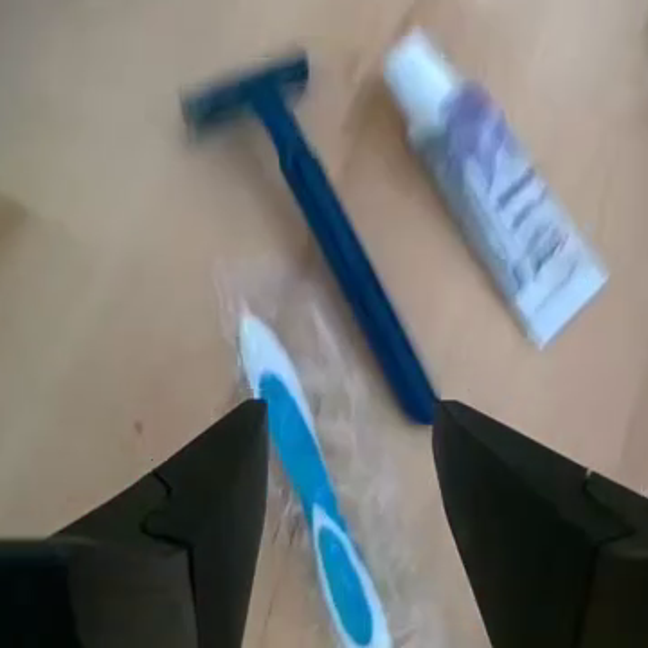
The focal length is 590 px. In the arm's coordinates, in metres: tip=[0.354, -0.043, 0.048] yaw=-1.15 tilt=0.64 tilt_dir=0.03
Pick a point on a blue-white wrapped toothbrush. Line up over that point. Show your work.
Blue-white wrapped toothbrush: pixel (297, 449)
Where the gripper would land: (284, 443)
Gap right in the image ≈ 0.004 m
Gap up in the image ≈ -0.002 m
Image right, in the arm's axes = (cos(yaw), sin(yaw)) = (cos(-1.15), sin(-1.15)) = (0.408, -0.913)
Image up, in the arm's axes = (-sin(yaw), cos(yaw)) = (0.913, 0.408)
Move = gap right × image right + gap up × image up = 0.004 × (0.408, -0.913) + (-0.002) × (0.913, 0.408) = (0.000, -0.004) m
Target = tip + move = (0.354, -0.043) + (0.000, -0.004) = (0.354, -0.047) m
Distance to move = √(0.000² + (-0.004)²) = 0.004 m
Lined up to begin with (within 0.02 m)? 0.004 < 0.02, so yes
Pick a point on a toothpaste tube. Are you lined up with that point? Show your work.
Toothpaste tube: pixel (495, 198)
Where the gripper would land: (284, 443)
Gap right in the image ≈ 0.061 m
Gap up in the image ≈ 0.072 m
Image right, in the arm's axes = (cos(yaw), sin(yaw)) = (cos(-1.15), sin(-1.15)) = (0.408, -0.913)
Image up, in the arm's axes = (-sin(yaw), cos(yaw)) = (0.913, 0.408)
Move = gap right × image right + gap up × image up = 0.061 × (0.408, -0.913) + 0.072 × (0.913, 0.408) = (0.091, -0.026) m
Target = tip + move = (0.354, -0.043) + (0.091, -0.026) = (0.445, -0.069) m
Distance to move = √(0.091² + (-0.026)²) = 0.095 m
Lined up (within 0.02 m)? 0.095 ≥ 0.02, so no
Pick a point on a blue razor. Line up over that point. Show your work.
Blue razor: pixel (341, 249)
Where the gripper would land: (284, 443)
Gap right in the image ≈ 0.014 m
Gap up in the image ≈ 0.055 m
Image right, in the arm's axes = (cos(yaw), sin(yaw)) = (cos(-1.15), sin(-1.15)) = (0.408, -0.913)
Image up, in the arm's axes = (-sin(yaw), cos(yaw)) = (0.913, 0.408)
Move = gap right × image right + gap up × image up = 0.014 × (0.408, -0.913) + 0.055 × (0.913, 0.408) = (0.056, 0.010) m
Target = tip + move = (0.354, -0.043) + (0.056, 0.010) = (0.410, -0.033) m
Distance to move = √(0.056² + 0.010²) = 0.057 m
Lined up to begin with (within 0.02 m)? 0.057 ≥ 0.02, so no
